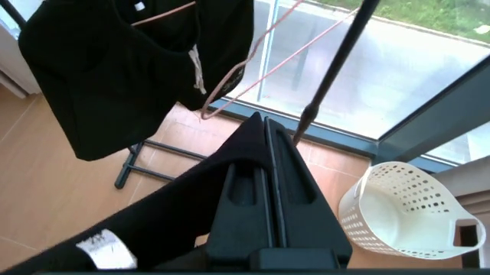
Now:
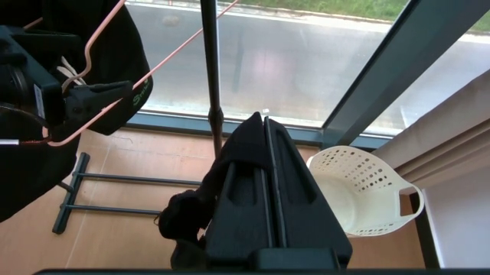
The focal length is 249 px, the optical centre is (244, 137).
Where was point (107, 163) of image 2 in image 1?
[166, 134]
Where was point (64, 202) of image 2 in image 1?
[127, 162]
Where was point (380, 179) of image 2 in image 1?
[436, 204]
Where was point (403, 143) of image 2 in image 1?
[472, 172]
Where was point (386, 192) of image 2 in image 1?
[440, 218]
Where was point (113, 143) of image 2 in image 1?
[174, 116]
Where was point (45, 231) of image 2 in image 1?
[108, 183]
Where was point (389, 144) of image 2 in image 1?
[453, 171]
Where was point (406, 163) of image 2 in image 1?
[471, 193]
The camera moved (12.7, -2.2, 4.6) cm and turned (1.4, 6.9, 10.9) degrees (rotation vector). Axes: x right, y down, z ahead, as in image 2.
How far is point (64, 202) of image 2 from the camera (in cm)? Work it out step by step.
In image 1: (127, 162)
Lens distortion: small
Without the rotation = (127, 162) rotated by (-1.4, -6.9, -10.9) degrees = (96, 196)
Disparity in x = 96 - 64 = 32 px
Pixels from centre = 96 - 244 = -148 px
Depth = (focal length * move right - pixels from centre * move ahead) / disparity = (249 * 12.7 - (-148) * 4.6) / 32 = (3162.3 - (-680.8)) / 32 = 3843.1 / 32 = 120.1 cm
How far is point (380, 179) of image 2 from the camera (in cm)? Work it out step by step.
In image 1: (436, 204)
Lens distortion: small
Without the rotation = (436, 204) rotated by (-1.4, -6.9, -10.9) degrees = (402, 173)
Disparity in x = 402 - 380 = 22 px
Pixels from centre = 402 - 244 = 158 px
Depth = (focal length * move right - pixels from centre * move ahead) / disparity = (249 * 12.7 - 158 * 4.6) / 22 = (3162.3 - 726.8) / 22 = 2435.5 / 22 = 110.7 cm
